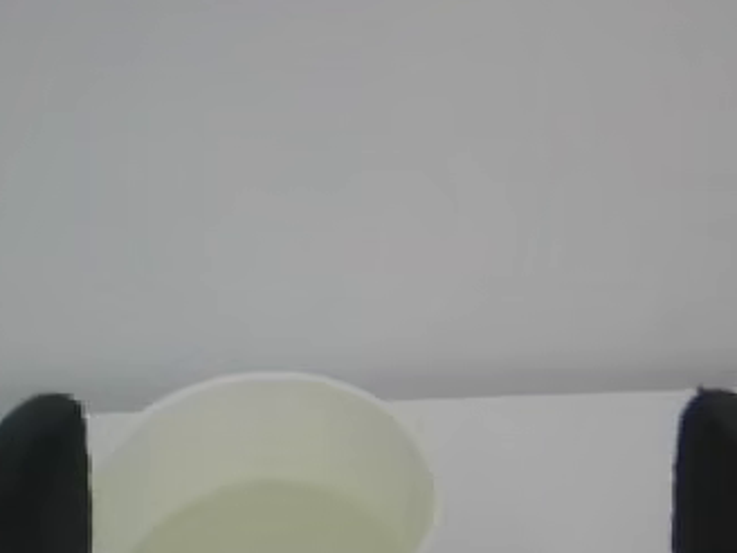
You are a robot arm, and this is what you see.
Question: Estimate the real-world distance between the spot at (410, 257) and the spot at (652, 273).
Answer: 0.112 meters

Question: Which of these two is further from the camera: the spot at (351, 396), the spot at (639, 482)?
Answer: The spot at (639, 482)

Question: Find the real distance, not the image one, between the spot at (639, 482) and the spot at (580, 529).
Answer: 0.040 meters

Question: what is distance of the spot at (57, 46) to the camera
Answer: 0.406 meters

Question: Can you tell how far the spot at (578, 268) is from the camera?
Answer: 0.492 meters

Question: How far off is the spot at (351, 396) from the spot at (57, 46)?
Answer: 0.198 meters

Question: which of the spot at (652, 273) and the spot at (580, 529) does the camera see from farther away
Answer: The spot at (652, 273)

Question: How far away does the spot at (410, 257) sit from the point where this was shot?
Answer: 0.478 meters

